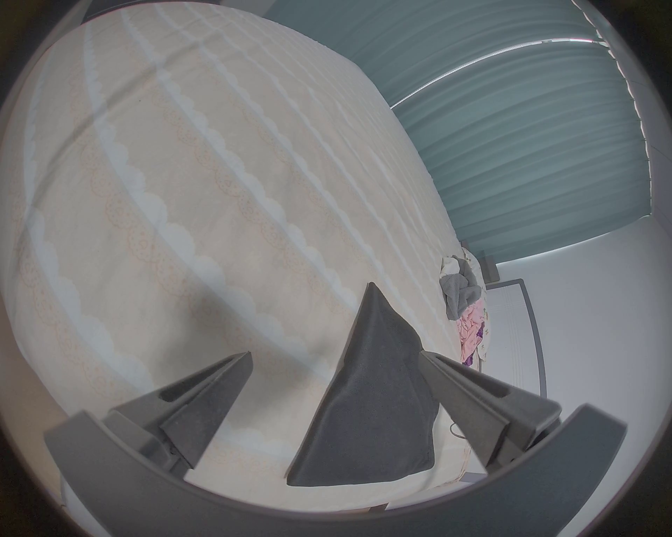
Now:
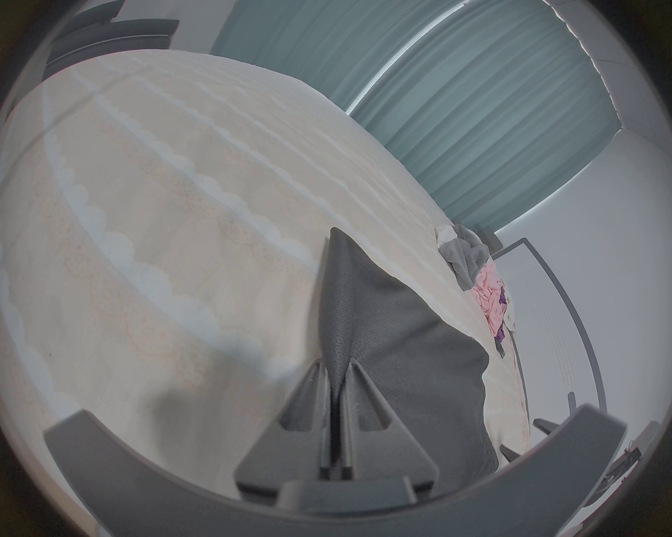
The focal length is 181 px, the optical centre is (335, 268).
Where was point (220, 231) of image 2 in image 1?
[308, 284]
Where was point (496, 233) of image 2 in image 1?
[497, 265]
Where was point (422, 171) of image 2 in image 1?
[447, 187]
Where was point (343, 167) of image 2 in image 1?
[386, 201]
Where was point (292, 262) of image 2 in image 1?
[346, 307]
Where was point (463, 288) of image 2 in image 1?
[449, 318]
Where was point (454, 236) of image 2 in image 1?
[456, 271]
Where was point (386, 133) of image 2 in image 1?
[424, 141]
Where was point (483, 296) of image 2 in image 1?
[464, 326]
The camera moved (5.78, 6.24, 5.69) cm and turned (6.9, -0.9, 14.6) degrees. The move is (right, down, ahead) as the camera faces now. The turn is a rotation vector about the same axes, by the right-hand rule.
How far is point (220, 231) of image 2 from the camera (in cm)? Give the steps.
Same point in image 1: (308, 284)
Lens distortion: too large to triangulate
Depth ~ 10.1 cm
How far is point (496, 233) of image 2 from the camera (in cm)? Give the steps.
Same point in image 1: (497, 265)
Lens distortion: too large to triangulate
Depth ~ 136.8 cm
